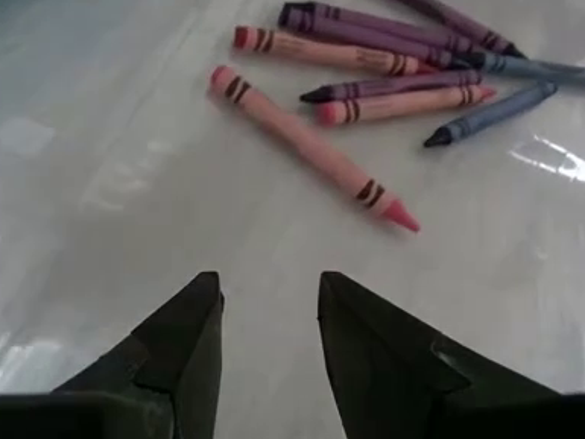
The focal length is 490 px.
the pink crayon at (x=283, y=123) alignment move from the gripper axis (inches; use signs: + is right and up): (0.4, 1.0)
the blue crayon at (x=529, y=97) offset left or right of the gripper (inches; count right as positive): 5.1
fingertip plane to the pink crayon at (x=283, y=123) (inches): 3.2
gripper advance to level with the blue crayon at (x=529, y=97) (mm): 133
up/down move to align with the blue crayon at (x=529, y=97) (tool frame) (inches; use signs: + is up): 1.1
